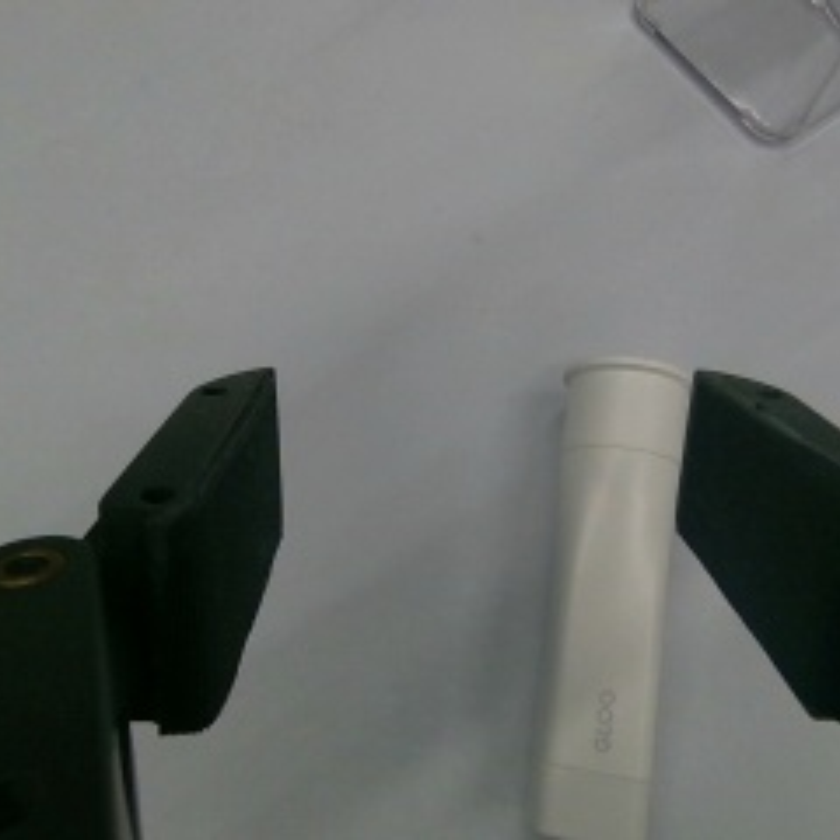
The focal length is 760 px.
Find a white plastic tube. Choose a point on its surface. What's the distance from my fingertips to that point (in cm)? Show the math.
Where the fingertips would meet: pixel (503, 463), depth ≈ 11.2 cm
White plastic tube: pixel (628, 393), depth ≈ 14.6 cm
Forward = object depth − fingertip depth = 14.6 − 11.2 = 3.4 cm
Right of the fingertips ≈ 2.7 cm
Down from the fingertips ≈ -1.1 cm
Total distance = √(forward² + right² + down²) = √(3.4² + 2.7² + (-1.1)²) = 4.5 cm
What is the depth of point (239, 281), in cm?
18.8
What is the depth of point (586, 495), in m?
0.144
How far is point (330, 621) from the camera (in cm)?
16.1
